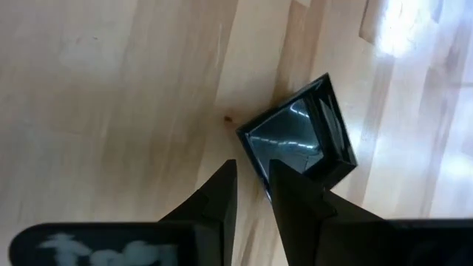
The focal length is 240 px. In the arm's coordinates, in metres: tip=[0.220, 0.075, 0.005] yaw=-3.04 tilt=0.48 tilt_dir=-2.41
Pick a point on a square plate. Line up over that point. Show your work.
Square plate: at (300, 140)
Spot straight below the gripper: (243, 164)
Error right in the image ≈ 0.035 m
Error up in the image ≈ 0.010 m
Image right, in the arm's axes = (cos(yaw), sin(yaw)) = (cos(-3.04), sin(-3.04)) = (-0.995, -0.101)
Image up, in the arm's axes = (-sin(yaw), cos(yaw)) = (0.101, -0.995)
Move = error right × image right + error up × image up = 0.035 × (-0.995, -0.101) + 0.010 × (0.101, -0.995) = (-0.034, -0.013) m
Target = tip + move = (0.220, 0.075) + (-0.034, -0.013) = (0.186, 0.062) m
Length of the move = √((-0.034)² + (-0.013)²) = 0.036 m
Lined up before the move (within 0.02 m)? 0.036 ≥ 0.02, so no
